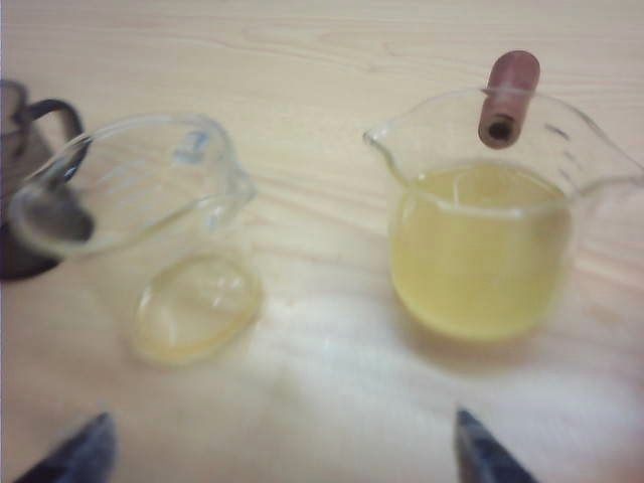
How wide is the brown stubby handle from the gripper's point of view? I need it in millimetres. Just the number.
18
i need the depth for the brown stubby handle
I need it in millimetres. Just the number.
162
